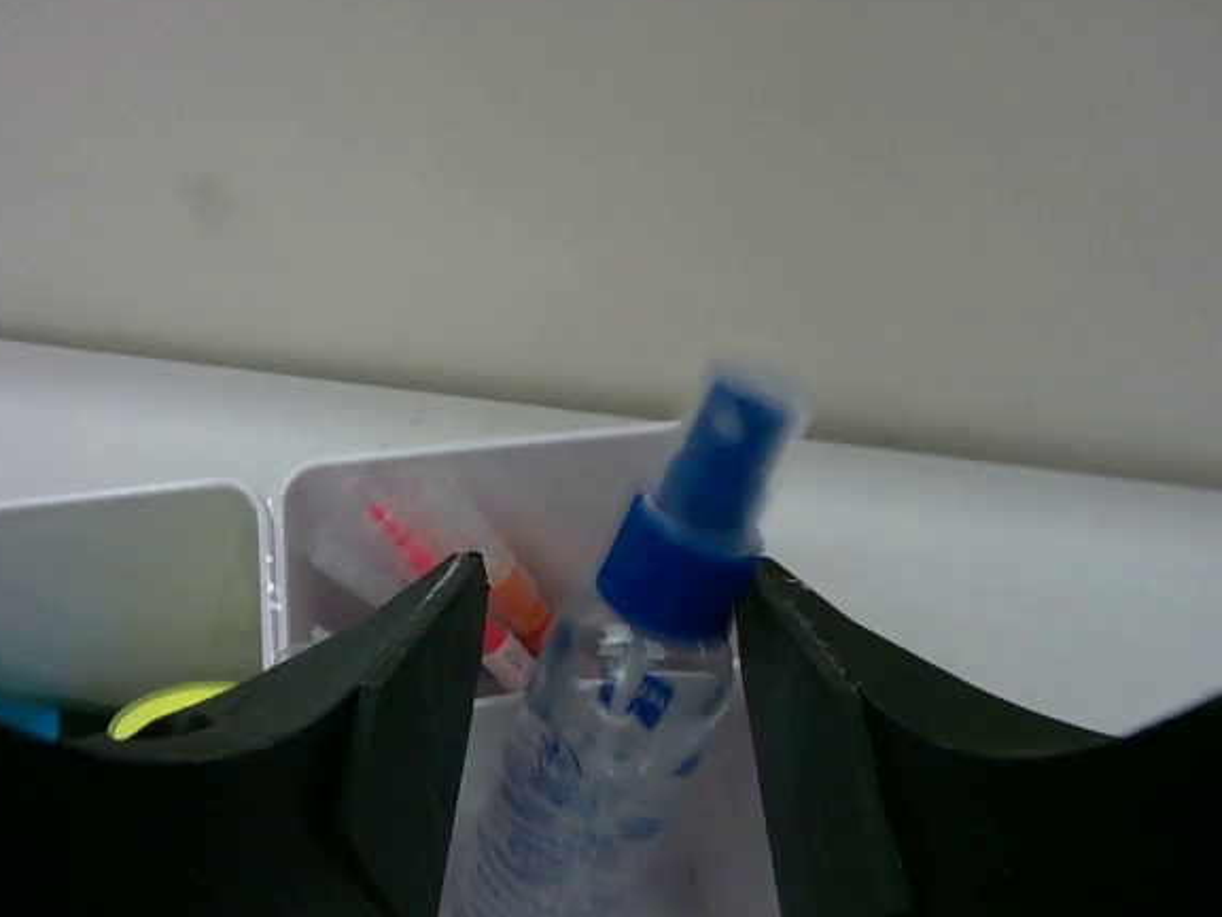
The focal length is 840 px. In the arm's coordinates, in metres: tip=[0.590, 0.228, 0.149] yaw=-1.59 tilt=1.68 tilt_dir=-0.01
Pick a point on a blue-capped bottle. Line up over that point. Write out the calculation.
Blue-capped bottle: at (629, 688)
Going straight down, the gripper lands at: (580, 874)
Offset right in the picture ~ 0.004 m
Offset up in the picture ~ -0.024 m (measured in the arm's xy plane; from this camera angle, the point appears above the landing spot)
Picture right, in the arm's axes = (cos(yaw), sin(yaw)) = (cos(-1.59), sin(-1.59)) = (-0.019, -1.000)
Picture up, in the arm's axes = (-sin(yaw), cos(yaw)) = (1.000, -0.019)
Move = offset right * picture right + offset up * picture up = 0.004 * (-0.019, -1.000) + (-0.024) * (1.000, -0.019) = (-0.024, -0.004) m
Target = tip + move = (0.590, 0.228) + (-0.024, -0.004) = (0.566, 0.224) m
Distance to move = sqrt((-0.024)**2 + (-0.004)**2) = 0.024 m
Lined up to begin with (within 0.02 m)? 0.024 >= 0.02, so no
